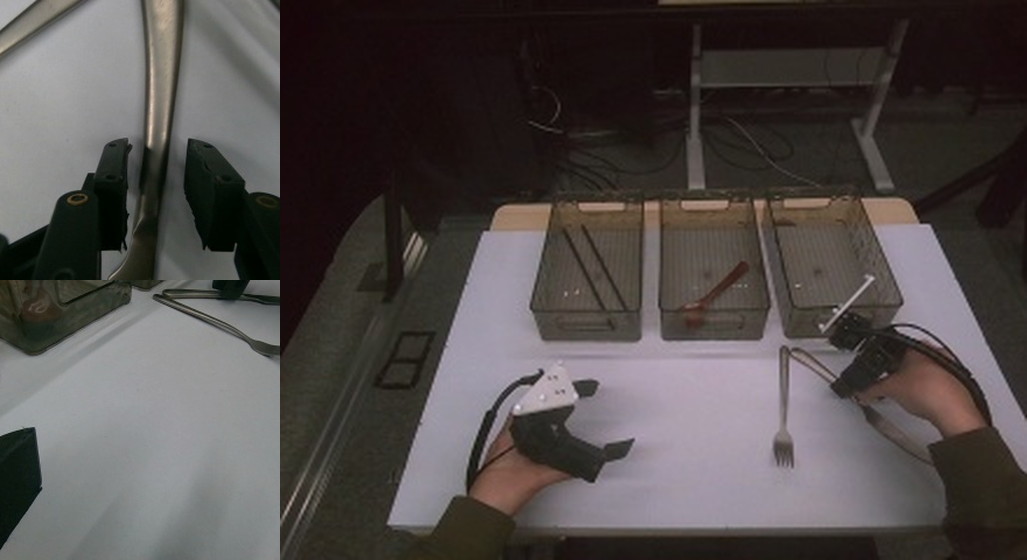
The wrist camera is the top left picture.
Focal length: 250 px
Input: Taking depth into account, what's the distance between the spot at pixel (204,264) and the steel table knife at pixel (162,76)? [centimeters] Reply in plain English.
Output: The spot at pixel (204,264) and the steel table knife at pixel (162,76) sit about 8.5cm from each other.
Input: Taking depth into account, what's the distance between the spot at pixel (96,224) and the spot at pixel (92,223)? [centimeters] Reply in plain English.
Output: The spot at pixel (96,224) and the spot at pixel (92,223) sit about 0.1cm from each other.
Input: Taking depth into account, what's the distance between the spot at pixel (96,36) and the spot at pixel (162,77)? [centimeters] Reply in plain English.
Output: The spot at pixel (96,36) and the spot at pixel (162,77) sit about 3.2cm from each other.
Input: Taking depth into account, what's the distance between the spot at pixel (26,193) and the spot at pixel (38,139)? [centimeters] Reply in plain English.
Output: The spot at pixel (26,193) and the spot at pixel (38,139) sit about 2.5cm from each other.
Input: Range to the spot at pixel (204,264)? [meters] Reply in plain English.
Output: In camera coordinates, the spot at pixel (204,264) has a depth of 0.114m.
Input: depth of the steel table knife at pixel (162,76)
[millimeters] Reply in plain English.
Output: The steel table knife at pixel (162,76) appears at a camera distance of 106mm.
